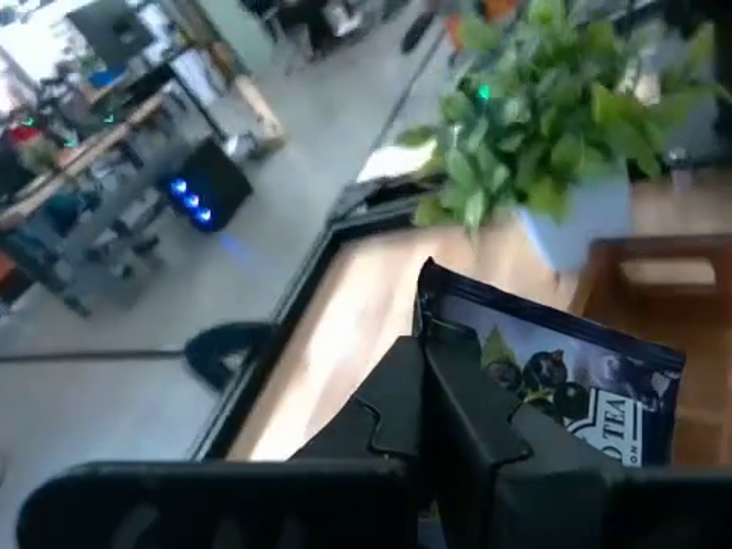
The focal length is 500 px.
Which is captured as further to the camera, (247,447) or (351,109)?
(351,109)

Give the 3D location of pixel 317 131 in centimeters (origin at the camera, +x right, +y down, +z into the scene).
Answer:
(-38.8, -115.9, 404.6)

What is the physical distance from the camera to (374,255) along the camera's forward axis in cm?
47.0

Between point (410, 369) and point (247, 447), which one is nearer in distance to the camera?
point (410, 369)

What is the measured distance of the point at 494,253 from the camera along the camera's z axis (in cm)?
38.1

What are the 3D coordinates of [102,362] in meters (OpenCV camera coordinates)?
(-1.494, 0.499, 2.844)

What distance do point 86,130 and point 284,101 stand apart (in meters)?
1.82

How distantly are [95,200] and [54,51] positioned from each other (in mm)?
1368

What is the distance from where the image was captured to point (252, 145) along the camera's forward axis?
426.4 centimetres

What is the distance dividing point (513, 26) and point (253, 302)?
7.657ft

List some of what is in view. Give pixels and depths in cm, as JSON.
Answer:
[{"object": "black sachet", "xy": [563, 380], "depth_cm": 12.2}]

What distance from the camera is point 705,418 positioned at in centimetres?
18.9

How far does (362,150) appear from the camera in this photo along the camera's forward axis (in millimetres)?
3267

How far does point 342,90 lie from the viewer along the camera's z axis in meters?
4.20

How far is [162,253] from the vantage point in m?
3.73

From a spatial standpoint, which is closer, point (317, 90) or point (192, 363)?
point (192, 363)

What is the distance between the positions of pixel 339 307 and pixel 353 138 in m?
3.27

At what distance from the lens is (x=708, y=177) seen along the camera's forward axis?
1.047 feet
